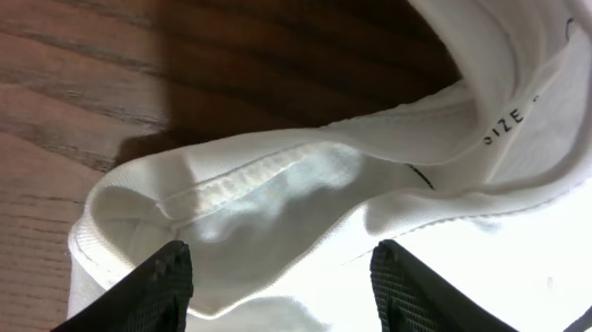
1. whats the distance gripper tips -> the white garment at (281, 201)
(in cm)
1.8 centimeters.
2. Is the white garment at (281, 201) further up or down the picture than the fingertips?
Up.
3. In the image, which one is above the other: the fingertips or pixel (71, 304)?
The fingertips.
